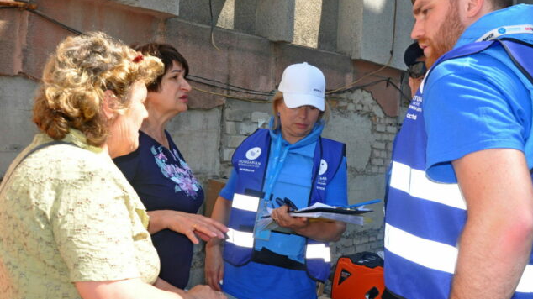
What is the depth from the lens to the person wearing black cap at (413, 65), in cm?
313.3
